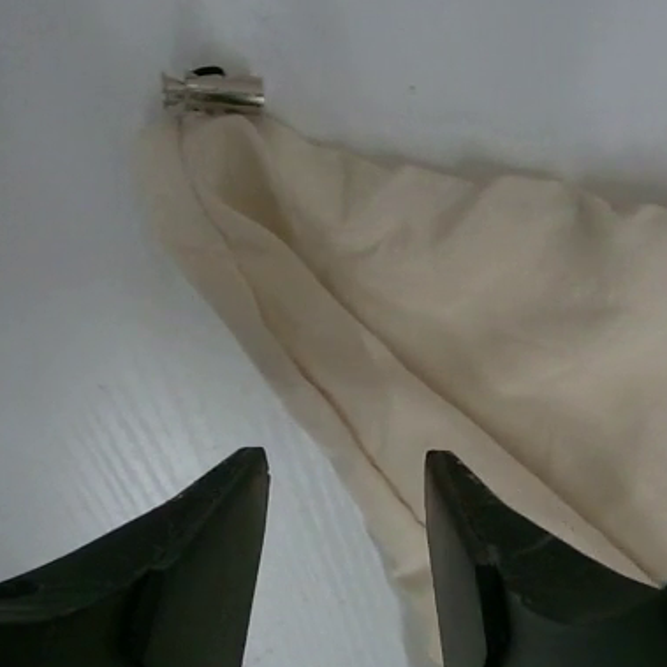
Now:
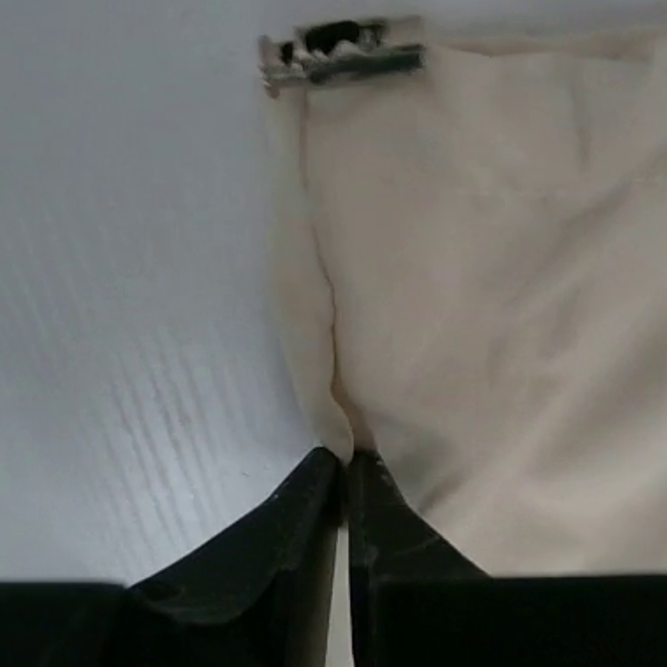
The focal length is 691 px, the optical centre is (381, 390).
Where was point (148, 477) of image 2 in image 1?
[28, 402]
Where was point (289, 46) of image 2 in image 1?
moved
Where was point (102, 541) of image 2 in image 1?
[3, 468]
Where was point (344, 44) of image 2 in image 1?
moved
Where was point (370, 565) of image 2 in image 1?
on the gripper
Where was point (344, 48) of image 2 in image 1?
moved
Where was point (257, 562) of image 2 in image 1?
on the gripper
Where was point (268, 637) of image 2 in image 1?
on the gripper
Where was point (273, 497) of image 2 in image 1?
on the gripper
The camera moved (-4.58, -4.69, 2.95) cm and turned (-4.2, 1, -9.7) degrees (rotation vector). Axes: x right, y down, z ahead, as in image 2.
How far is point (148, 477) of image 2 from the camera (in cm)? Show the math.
Match in image 1: (28, 402)
Lens distortion: small
With the camera's turn undone = (28, 402) rotated by (4.2, -1, 9.7) degrees = (18, 290)
Parallax in y = 290 - 477 = -187 px
Pixels from centre = 290 - 390 = -100 px
Depth = (focal length · move down - pixels from centre · move ahead) / parallax = (691 · (-4.69) - (-100) · 2.95) / (-187) = (-3240.79 - (-295)) / (-187) = -2945.79 / (-187) = 15.8 cm
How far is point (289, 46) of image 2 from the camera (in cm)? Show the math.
Match in image 1: it moved, so can't triangulate
Depth ≈ 11.8 cm
